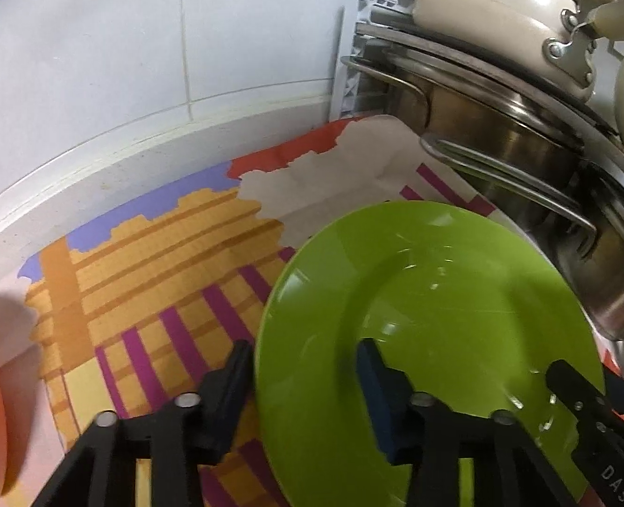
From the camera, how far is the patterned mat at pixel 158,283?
Around 5.5 in.
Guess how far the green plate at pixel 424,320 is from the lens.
Around 5.5 in.
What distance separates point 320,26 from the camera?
Around 7.6 in.
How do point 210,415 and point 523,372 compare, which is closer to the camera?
Point 210,415.
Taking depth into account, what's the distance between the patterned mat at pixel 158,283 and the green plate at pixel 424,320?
Around 5.7 in.
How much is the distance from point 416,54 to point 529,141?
Around 3.8 in.
